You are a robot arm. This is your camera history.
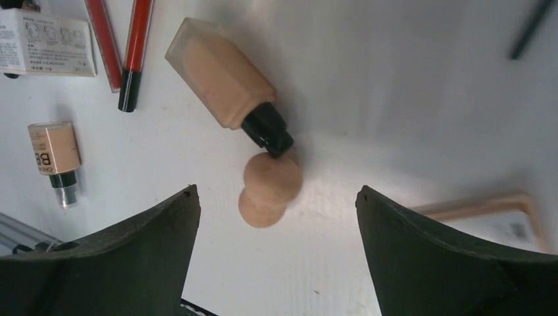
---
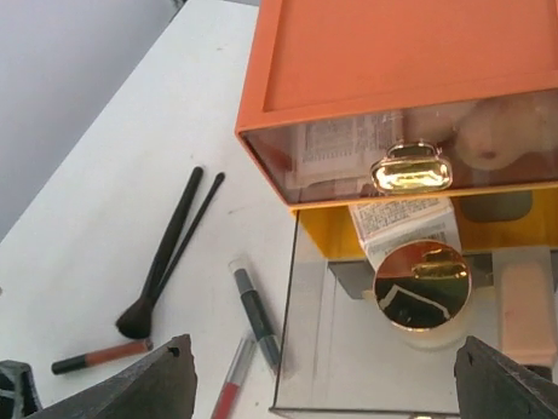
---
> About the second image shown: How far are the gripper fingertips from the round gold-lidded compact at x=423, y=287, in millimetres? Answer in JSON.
{"result_mm": 163}
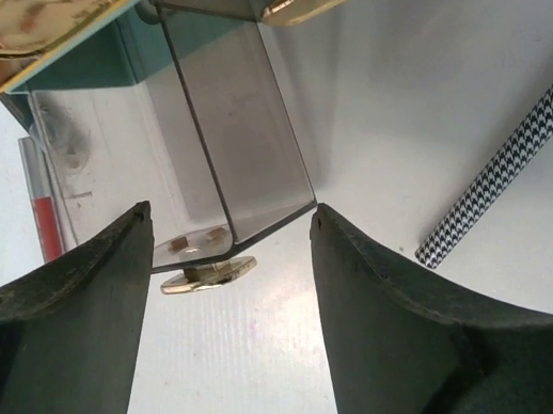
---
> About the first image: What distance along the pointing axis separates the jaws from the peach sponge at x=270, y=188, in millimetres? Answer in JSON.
{"result_mm": 11}
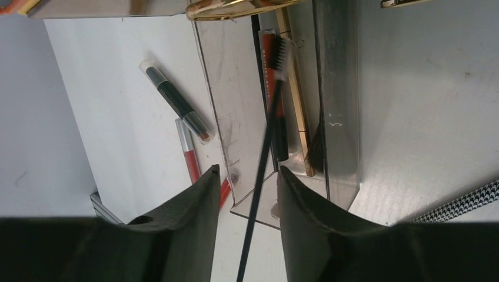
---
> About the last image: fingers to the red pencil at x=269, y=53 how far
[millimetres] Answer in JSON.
{"result_mm": 89}
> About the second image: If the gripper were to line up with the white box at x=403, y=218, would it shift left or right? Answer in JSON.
{"result": "right"}
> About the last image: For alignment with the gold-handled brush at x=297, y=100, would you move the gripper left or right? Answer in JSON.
{"result": "right"}
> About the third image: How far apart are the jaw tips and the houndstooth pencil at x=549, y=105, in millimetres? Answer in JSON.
{"result_mm": 105}
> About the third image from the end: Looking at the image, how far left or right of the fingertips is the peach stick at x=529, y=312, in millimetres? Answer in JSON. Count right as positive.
{"right_mm": 111}
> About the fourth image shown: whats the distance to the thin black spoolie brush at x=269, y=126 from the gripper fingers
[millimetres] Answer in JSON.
{"result_mm": 67}
